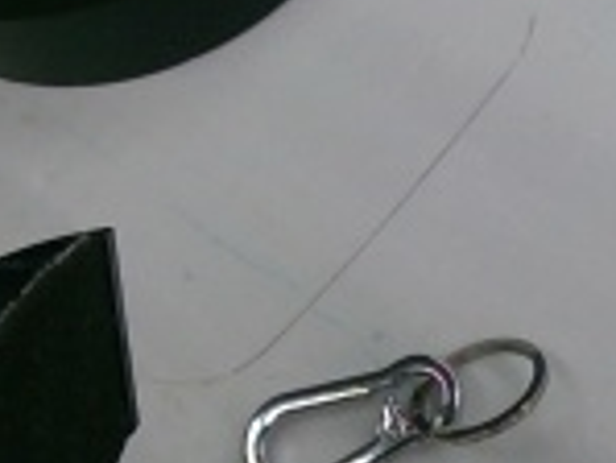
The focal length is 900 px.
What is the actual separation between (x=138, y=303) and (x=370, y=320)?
5.8 cm

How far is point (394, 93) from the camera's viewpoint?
9.15 inches

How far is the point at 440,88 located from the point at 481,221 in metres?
0.040

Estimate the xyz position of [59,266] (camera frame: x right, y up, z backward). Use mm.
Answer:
(-23, -3, -88)

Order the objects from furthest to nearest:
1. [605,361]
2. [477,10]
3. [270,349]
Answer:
[477,10], [270,349], [605,361]

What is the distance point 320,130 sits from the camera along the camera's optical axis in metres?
0.233

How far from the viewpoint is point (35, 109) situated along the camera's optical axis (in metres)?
0.259

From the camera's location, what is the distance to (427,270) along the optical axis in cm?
20.9

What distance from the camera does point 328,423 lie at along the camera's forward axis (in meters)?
0.200

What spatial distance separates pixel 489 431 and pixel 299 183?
80 millimetres

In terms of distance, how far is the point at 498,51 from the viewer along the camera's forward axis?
9.05 inches

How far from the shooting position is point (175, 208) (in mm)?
234

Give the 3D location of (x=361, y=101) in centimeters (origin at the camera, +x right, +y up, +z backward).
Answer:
(1.5, 3.4, -23.4)

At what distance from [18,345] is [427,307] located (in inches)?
5.35

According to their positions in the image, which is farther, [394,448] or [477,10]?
[477,10]

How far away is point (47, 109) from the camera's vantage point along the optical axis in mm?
258

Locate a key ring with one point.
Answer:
(394, 415)

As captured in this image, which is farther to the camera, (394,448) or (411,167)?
(411,167)
